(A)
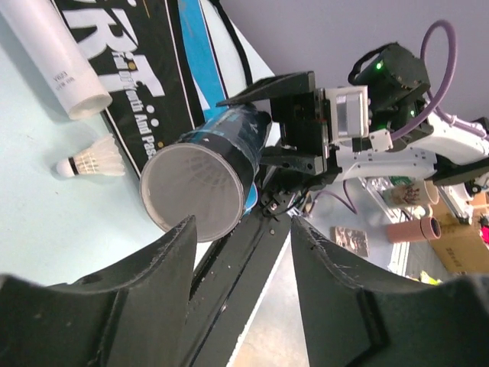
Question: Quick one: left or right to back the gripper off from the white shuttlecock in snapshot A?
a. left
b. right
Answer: b

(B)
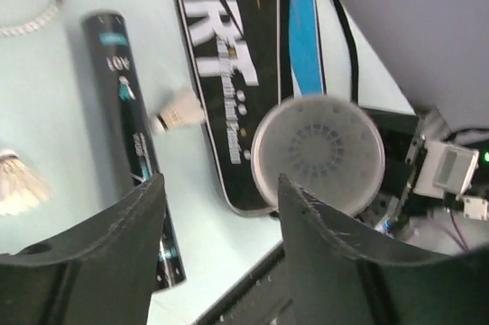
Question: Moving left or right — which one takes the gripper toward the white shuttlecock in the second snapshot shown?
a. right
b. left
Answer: b

